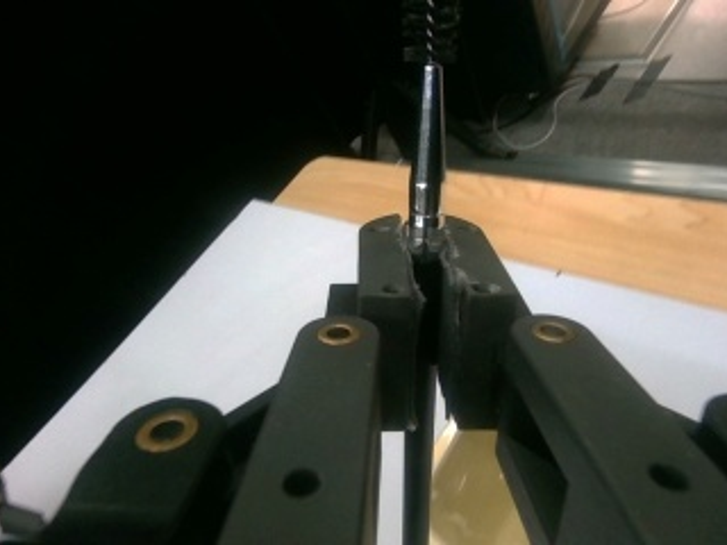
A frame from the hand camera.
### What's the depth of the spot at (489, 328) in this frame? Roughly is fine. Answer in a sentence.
I'd estimate 3in.

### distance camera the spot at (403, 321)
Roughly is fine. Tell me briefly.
3in.

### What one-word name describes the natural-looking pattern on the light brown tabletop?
Woodgrain

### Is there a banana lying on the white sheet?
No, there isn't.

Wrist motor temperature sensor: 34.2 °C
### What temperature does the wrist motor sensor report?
The wrist motor sensor reports 34.2 °C.

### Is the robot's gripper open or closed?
The gripper is closed on a thin tool.

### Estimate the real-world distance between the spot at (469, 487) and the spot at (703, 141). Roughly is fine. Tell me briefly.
Estimated: 53in.

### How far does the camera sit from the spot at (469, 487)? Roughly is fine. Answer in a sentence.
The depth is 8in.

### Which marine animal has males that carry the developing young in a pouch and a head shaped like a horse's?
The seahorse

